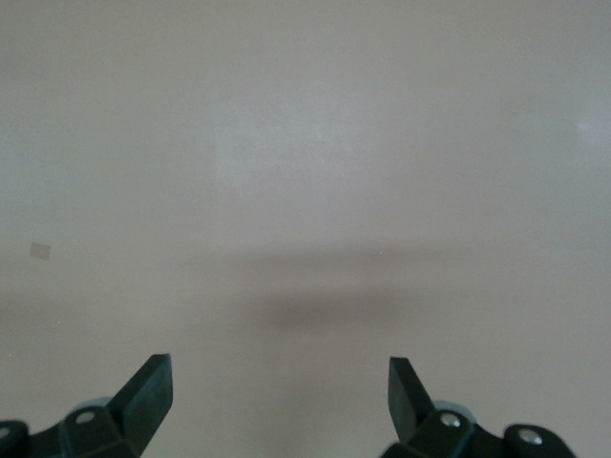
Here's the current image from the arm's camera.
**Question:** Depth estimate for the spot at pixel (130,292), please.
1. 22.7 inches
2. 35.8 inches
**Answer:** 1.

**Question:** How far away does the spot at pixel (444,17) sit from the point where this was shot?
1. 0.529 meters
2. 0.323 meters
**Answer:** 1.

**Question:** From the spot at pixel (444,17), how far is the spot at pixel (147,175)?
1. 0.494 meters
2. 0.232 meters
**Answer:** 1.

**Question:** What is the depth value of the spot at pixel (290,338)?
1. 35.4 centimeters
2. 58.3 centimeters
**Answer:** 2.

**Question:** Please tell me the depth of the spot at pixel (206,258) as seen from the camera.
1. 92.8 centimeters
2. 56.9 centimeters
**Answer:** 2.

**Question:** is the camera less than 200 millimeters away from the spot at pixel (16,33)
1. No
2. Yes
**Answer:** 1.

